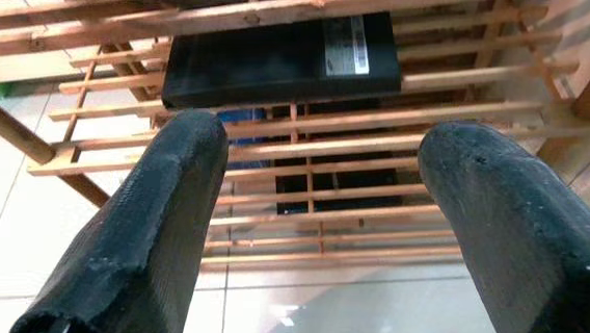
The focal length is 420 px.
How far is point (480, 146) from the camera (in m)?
0.079
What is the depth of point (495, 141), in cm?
7.9
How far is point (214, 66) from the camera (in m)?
0.459
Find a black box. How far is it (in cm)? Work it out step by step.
Location: (282, 58)
Endpoints: (164, 79), (397, 53)
Apparent size = √((397 − 164)² + (79 − 53)²) = 234 px
True size ≈ 25.8 cm
Depth = focal length × true size / apparent size = 420 × 25.8 / 234 = 46.3 cm
